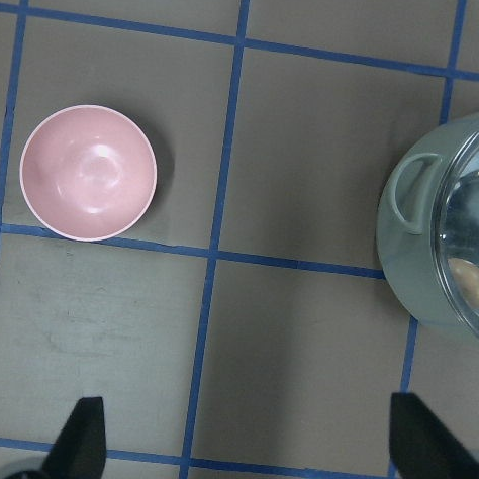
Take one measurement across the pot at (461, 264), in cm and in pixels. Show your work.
Real size ~ 21.1 cm
Opposite edges: (452, 121), (452, 336)
Apparent size = 336 - 121 = 215 px
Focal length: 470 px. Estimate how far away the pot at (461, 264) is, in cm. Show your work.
Depth = focal length * real size / apparent size = 470 * 21.1 / 215 = 46.1 cm
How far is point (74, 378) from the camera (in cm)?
52.7
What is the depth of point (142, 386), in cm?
53.0
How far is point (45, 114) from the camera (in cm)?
52.0
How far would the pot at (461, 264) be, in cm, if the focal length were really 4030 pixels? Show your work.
Depth = focal length * real size / apparent size = 4030 * 21.1 / 215 = 395.5 cm
